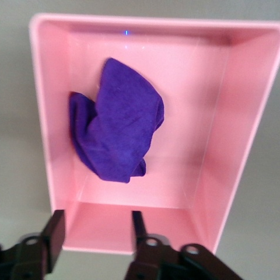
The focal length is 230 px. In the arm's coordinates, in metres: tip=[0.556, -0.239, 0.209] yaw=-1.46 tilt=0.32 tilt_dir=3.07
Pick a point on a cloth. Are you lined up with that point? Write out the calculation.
Cloth: at (119, 128)
Going straight down, the gripper lands at: (111, 138)
Error right in the image ≈ 0.009 m
Error up in the image ≈ 0.012 m
Image right, in the arm's axes = (cos(yaw), sin(yaw)) = (cos(-1.46), sin(-1.46)) = (0.111, -0.994)
Image up, in the arm's axes = (-sin(yaw), cos(yaw)) = (0.994, 0.111)
Move = error right * image right + error up * image up = 0.009 * (0.111, -0.994) + 0.012 * (0.994, 0.111) = (0.013, -0.008) m
Goal = tip + move = (0.556, -0.239) + (0.013, -0.008) = (0.569, -0.247) m
Length of the move = sqrt(0.013^2 + (-0.008)^2) = 0.015 m
Lined up (within 0.02 m)? 0.015 < 0.02, so yes
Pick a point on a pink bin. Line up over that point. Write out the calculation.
Pink bin: at (252, 117)
Going straight down, the gripper lands at: (111, 138)
Error right in the image ≈ 0.162 m
Error up in the image ≈ 0.039 m
Image right, in the arm's axes = (cos(yaw), sin(yaw)) = (cos(-1.46), sin(-1.46)) = (0.111, -0.994)
Image up, in the arm's axes = (-sin(yaw), cos(yaw)) = (0.994, 0.111)
Move = error right * image right + error up * image up = 0.162 * (0.111, -0.994) + 0.039 * (0.994, 0.111) = (0.057, -0.157) m
Goal = tip + move = (0.556, -0.239) + (0.057, -0.157) = (0.613, -0.396) m
Length of the move = sqrt(0.057^2 + (-0.157)^2) = 0.167 m
Lined up already (within 0.02 m)? 0.167 >= 0.02, so no
